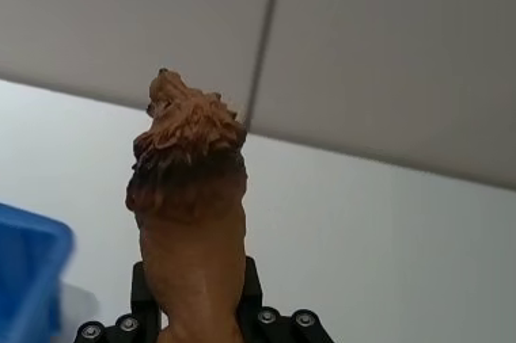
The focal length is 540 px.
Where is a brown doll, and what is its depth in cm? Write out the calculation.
Position in the image: (188, 185)
Edge pixels: (138, 227), (244, 228)
Size in the image = sqrt((244 - 138)^2 + (228 - 227)^2) = 106 px
Actual size: about 2.9 cm
Depth = focal length * actual size / size in the image = 540 * 2.9 / 106 = 14.8 cm
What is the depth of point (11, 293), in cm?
32.9
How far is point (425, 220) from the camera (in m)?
0.430
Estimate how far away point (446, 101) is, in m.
0.452
